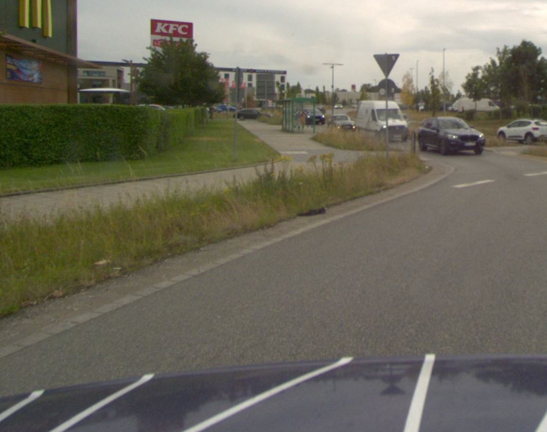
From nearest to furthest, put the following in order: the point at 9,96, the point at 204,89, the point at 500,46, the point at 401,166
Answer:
the point at 401,166, the point at 9,96, the point at 204,89, the point at 500,46

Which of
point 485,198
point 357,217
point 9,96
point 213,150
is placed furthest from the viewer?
point 9,96

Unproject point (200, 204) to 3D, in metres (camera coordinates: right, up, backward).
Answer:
(-1.10, 0.24, -8.95)

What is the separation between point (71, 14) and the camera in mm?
29522

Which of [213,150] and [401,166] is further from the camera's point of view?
[213,150]

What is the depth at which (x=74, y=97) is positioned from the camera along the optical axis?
30948mm

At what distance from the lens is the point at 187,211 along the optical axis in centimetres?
873

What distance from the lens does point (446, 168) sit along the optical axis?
14.7 meters

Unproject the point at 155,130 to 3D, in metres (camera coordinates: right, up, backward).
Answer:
(-3.69, 2.94, -17.67)

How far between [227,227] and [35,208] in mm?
4146

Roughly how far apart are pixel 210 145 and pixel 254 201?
15.2 metres

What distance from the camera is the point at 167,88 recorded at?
117ft

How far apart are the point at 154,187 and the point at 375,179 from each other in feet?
16.2

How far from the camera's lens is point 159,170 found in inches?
595

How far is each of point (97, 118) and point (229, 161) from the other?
3.95m

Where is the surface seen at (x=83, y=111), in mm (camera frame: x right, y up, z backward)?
(-4997, 3061, -15281)

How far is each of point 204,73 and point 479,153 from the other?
22284 mm

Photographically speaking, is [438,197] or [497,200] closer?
[497,200]

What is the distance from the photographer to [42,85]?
26076 mm

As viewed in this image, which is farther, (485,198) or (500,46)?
(500,46)

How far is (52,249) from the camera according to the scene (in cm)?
621

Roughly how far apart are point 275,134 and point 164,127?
13900 mm

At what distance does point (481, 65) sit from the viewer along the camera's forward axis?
4322cm
